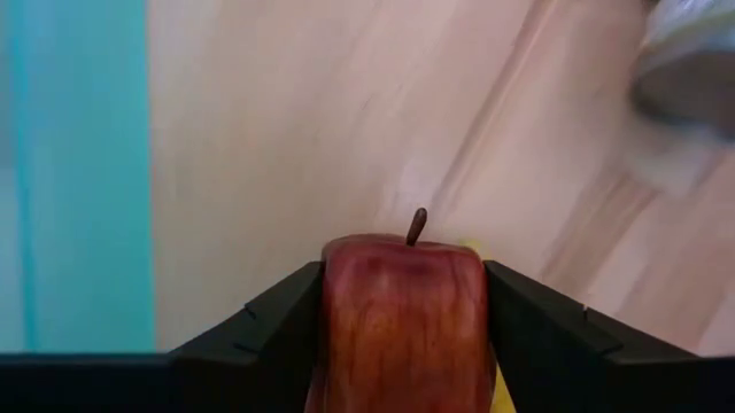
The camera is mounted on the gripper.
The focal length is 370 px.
### How far is point [333, 226] from where the picture was taken?
1: 65.3 centimeters 2: 31.0 centimeters 3: 14.7 centimeters
3

### Measure point [230, 154] to point [21, 119], straight line.
1: 39.9 centimeters 2: 12.8 centimeters 3: 22.6 centimeters 4: 7.3 centimeters
4

### Give me the range from the camera to point [388, 306].
1: 4.5 centimeters 2: 2.3 centimeters 3: 8.6 centimeters
3

### What's the depth of point [277, 46] in this frame?
1: 14.2 centimeters 2: 2.6 centimeters 3: 4.6 centimeters 4: 8.1 centimeters
1

### Quick one: depth of point [250, 264]?
1: 2.3 centimeters 2: 14.3 centimeters 3: 7.7 centimeters 4: 4.2 centimeters
2

### Point [632, 41] is how far from the camera?
1: 67.6 centimeters 2: 7.8 centimeters 3: 16.0 centimeters 4: 32.9 centimeters
3

### Quick sanity check: point [230, 154] more than 7 centimeters out from the camera?
1: Yes 2: No
1

### Distance from point [277, 46] to point [250, 264]?
1: 3.5 centimeters 2: 2.3 centimeters 3: 8.4 centimeters 4: 5.5 centimeters
3

